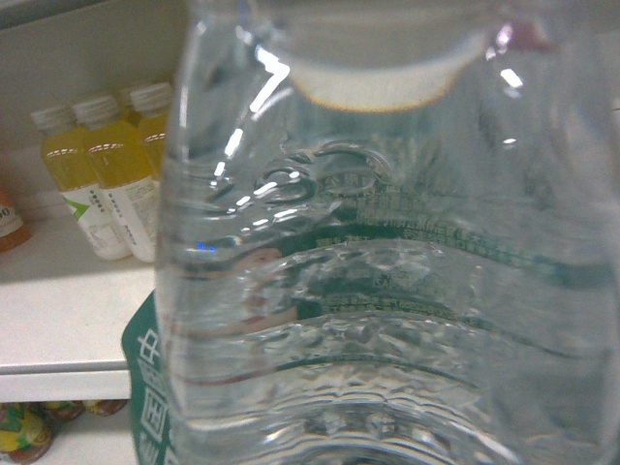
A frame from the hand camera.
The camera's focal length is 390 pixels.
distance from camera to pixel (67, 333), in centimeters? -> ~37.2 centimeters
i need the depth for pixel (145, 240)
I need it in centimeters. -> ~43.0 centimeters
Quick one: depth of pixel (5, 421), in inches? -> ~22.5 inches
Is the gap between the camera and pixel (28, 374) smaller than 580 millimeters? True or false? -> True
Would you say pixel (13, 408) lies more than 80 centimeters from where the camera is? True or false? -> False
